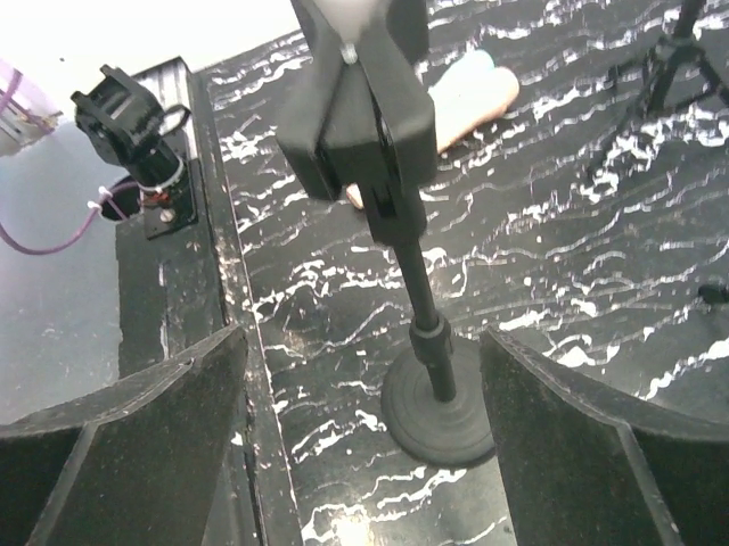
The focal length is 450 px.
Operator: sideways offset the round-base stand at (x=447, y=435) vs gripper
Robot: 2.5 inches to the right
Operator: Measured only along the gripper's pointing direction, how far away from the fingertips is the round-base stand?
Robot: 1.9 inches
